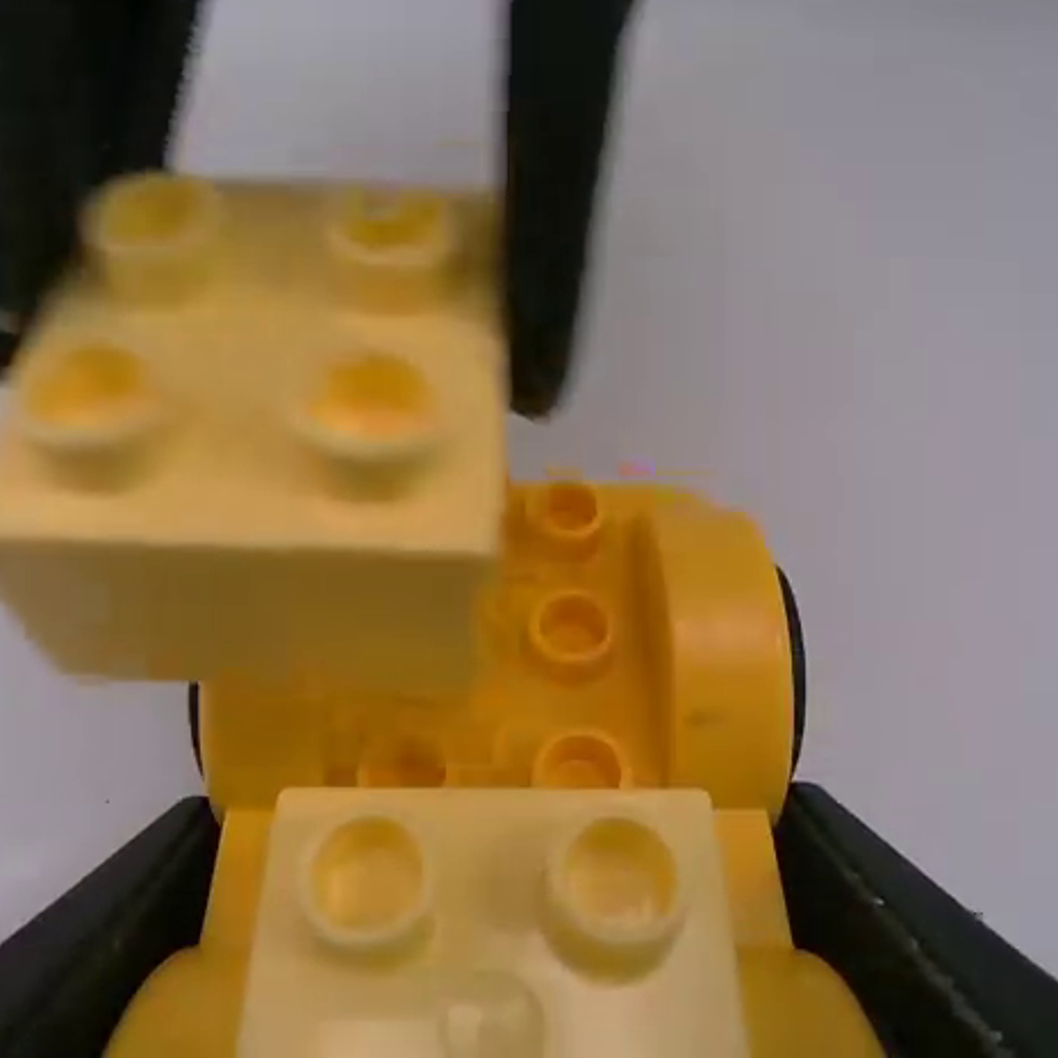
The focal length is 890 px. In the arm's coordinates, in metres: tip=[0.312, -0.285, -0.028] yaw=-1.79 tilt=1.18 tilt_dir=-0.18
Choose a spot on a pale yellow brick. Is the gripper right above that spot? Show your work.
Pale yellow brick: pixel (494, 908)
Going straight down, the gripper lands at: (497, 843)
Offset right in the picture ≈ 0.003 m
Offset up in the picture ≈ -0.016 m
Picture right, in the arm's axes = (cos(yaw), sin(yaw)) = (cos(-1.79), sin(-1.79)) = (-0.217, -0.976)
Picture up, in the arm's axes = (-sin(yaw), cos(yaw)) = (0.976, -0.217)
Move = offset right × picture right + offset up × picture up = 0.003 × (-0.217, -0.976) + (-0.016) × (0.976, -0.217) = (-0.016, 0.001) m
Target = tip + move = (0.312, -0.285) + (-0.016, 0.001) = (0.296, -0.284) m
Length of the move = √((-0.016)² + 0.001²) = 0.016 m
Lined up (within 0.02 m)? 0.016 < 0.02, so yes
